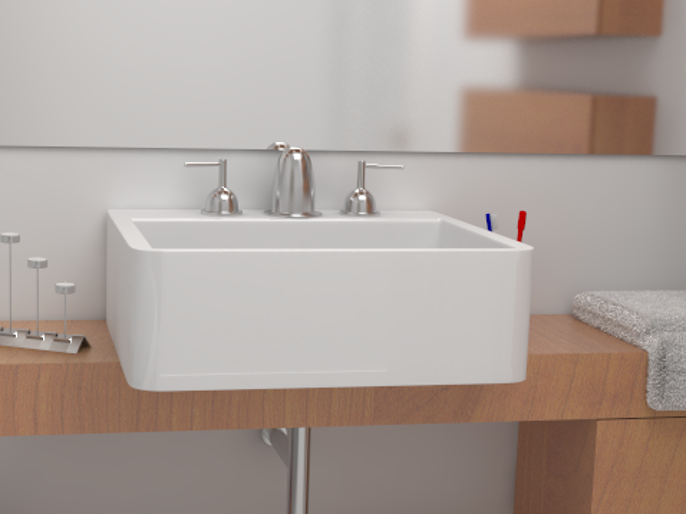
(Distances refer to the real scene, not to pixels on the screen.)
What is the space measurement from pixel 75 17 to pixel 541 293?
1.10m

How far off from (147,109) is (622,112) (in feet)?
3.19

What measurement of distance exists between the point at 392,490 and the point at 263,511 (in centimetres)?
27

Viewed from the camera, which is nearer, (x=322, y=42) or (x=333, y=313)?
(x=333, y=313)

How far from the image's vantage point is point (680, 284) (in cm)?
275

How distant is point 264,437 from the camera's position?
8.36 ft

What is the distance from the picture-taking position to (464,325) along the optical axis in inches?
80.5

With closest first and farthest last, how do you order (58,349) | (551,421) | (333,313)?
1. (333,313)
2. (58,349)
3. (551,421)

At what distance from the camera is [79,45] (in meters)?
2.35

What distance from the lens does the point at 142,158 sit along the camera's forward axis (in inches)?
95.2

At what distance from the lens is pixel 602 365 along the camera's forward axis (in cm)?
233

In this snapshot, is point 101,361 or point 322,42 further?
point 322,42

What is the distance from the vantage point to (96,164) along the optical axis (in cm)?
240

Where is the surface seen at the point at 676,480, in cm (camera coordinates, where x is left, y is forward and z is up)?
(-62, 241, -41)

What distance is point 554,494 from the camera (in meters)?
2.52

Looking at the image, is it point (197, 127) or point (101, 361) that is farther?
point (197, 127)

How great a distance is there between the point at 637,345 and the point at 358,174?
2.00ft

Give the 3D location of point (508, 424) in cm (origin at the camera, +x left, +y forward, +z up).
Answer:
(-35, 270, -35)

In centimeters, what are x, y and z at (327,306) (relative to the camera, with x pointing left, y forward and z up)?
(2, 198, -8)

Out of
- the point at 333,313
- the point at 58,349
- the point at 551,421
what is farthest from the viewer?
the point at 551,421

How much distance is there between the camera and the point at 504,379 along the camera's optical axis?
2078 mm

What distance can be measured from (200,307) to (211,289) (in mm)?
34

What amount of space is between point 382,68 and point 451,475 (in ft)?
2.82
